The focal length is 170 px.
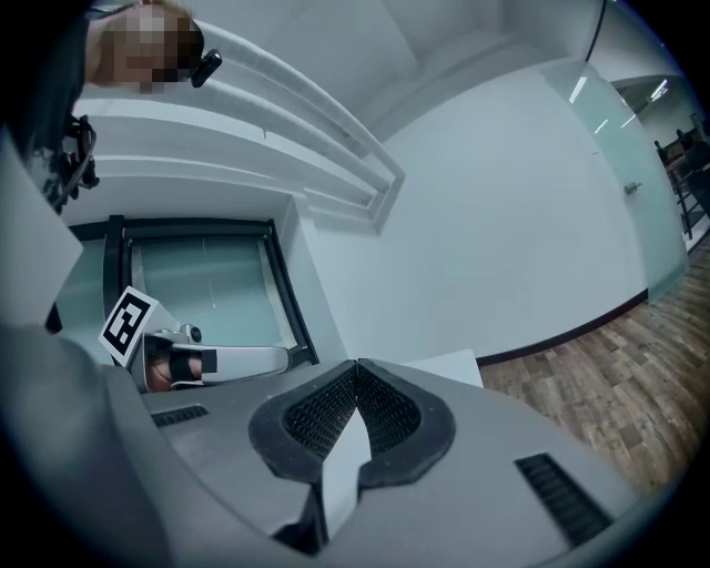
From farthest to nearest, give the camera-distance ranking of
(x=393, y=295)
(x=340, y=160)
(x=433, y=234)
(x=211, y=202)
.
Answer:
(x=393, y=295) > (x=433, y=234) > (x=340, y=160) > (x=211, y=202)

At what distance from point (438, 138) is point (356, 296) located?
5.299 feet

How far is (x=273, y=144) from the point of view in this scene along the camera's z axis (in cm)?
72.7

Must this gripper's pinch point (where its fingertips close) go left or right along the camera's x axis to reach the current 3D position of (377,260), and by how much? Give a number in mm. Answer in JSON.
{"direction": "right", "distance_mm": 214}

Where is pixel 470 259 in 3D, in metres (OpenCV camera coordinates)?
(0.951, -0.182, 1.220)

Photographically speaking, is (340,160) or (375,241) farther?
(375,241)

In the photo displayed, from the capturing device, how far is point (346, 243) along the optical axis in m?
1.239

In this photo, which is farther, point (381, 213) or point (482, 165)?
point (381, 213)

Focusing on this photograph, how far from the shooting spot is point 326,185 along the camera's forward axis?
4.023 ft

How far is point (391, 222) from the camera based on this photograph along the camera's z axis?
5.236 ft

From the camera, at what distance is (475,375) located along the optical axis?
0.398 meters

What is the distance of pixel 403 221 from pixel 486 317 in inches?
45.06

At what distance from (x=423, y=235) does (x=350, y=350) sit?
1168mm

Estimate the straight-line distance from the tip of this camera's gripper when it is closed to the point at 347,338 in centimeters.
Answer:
77.4

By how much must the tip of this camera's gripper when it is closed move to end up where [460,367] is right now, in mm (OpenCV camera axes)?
(359, 237, 364)

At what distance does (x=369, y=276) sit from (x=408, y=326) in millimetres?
708

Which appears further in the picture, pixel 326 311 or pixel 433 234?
pixel 433 234

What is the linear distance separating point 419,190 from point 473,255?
751 millimetres

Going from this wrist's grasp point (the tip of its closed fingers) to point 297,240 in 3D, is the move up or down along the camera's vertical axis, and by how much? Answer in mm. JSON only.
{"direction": "up", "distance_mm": 284}

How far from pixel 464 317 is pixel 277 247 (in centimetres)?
157.7

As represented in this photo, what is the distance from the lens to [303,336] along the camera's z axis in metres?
0.962

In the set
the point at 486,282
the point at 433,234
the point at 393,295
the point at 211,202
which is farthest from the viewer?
the point at 393,295

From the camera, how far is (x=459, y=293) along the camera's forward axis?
130.7cm

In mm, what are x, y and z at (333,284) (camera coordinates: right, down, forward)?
(-120, 19, 899)

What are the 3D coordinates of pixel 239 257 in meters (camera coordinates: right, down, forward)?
(-0.692, -0.138, 0.876)

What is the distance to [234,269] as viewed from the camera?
83.9cm

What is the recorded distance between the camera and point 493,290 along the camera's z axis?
3.749 feet
